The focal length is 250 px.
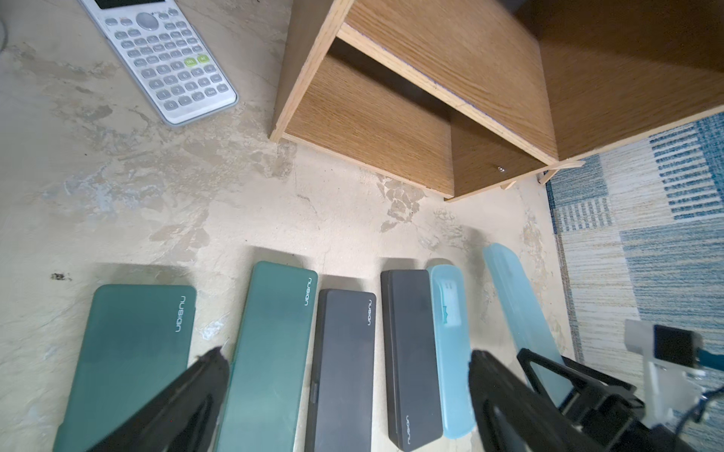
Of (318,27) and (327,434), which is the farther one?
(327,434)

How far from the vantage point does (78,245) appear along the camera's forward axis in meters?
0.209

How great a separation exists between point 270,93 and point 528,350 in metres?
0.444

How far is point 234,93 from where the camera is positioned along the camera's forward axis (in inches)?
11.27

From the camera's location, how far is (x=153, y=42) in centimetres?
25.2

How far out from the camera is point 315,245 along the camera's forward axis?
31.0cm

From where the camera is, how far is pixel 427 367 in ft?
1.062

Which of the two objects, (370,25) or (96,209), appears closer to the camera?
(370,25)

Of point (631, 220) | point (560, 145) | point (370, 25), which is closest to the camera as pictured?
point (370, 25)

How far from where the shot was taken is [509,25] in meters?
0.310

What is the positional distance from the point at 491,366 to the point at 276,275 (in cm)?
21.1

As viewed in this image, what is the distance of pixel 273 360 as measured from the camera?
9.41 inches

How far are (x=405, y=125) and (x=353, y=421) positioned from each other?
373 mm

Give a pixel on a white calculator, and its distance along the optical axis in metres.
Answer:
(164, 58), 0.254 metres

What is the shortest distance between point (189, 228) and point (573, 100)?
45.5 centimetres

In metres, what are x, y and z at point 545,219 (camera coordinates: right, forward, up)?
(0.480, 0.622, 0.001)

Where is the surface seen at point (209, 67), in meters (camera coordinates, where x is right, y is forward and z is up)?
(-0.154, 0.277, 0.155)

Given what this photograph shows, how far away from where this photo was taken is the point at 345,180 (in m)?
0.350
